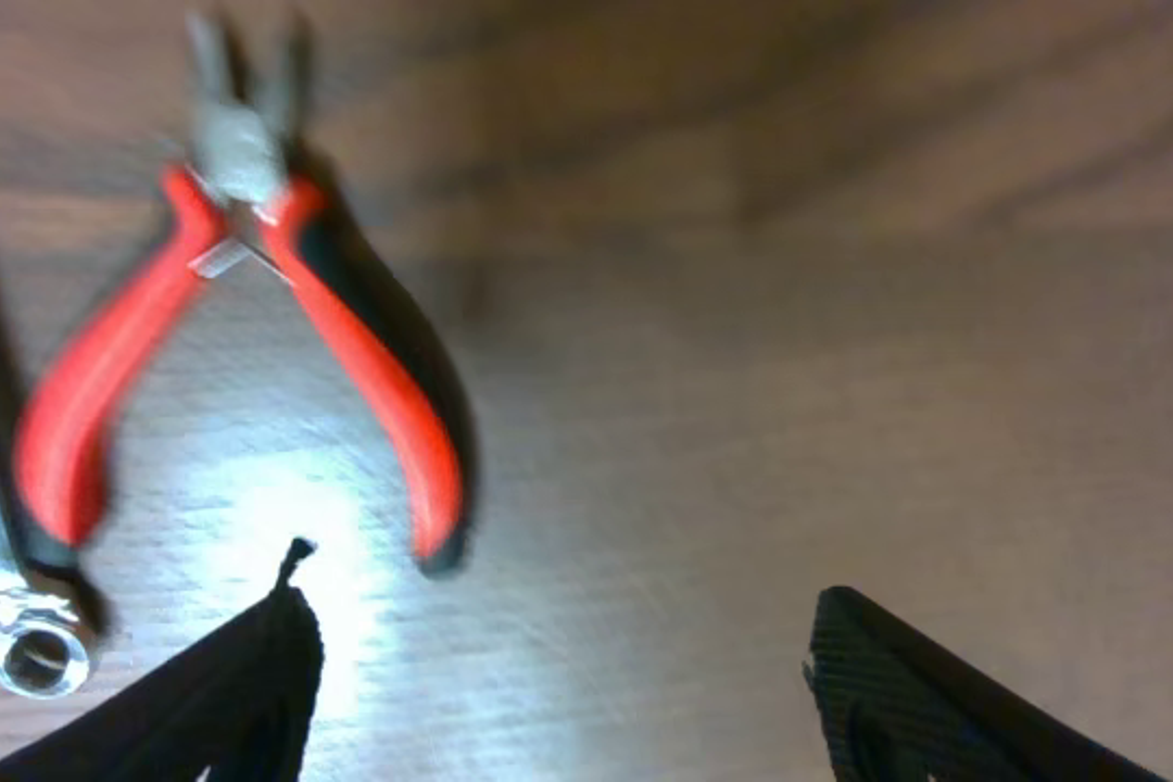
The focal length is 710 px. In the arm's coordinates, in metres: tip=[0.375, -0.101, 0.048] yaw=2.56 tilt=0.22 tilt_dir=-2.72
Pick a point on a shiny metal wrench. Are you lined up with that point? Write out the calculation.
Shiny metal wrench: pixel (38, 644)
Where the gripper would land: (528, 483)
Offset right in the image ≈ -0.105 m
Offset up in the image ≈ -0.032 m
Image right, in the arm's axes = (cos(yaw), sin(yaw)) = (cos(2.56), sin(2.56)) = (-0.836, 0.549)
Image up, in the arm's axes = (-sin(yaw), cos(yaw)) = (-0.549, -0.836)
Move = offset right × image right + offset up × image up = -0.105 × (-0.836, 0.549) + (-0.032) × (-0.549, -0.836) = (0.105, -0.031) m
New position = tip + move = (0.375, -0.101) + (0.105, -0.031) = (0.480, -0.132) m
Length of the move = √(0.105² + (-0.031)²) = 0.109 m
Lined up (within 0.02 m)? 0.109 ≥ 0.02, so no
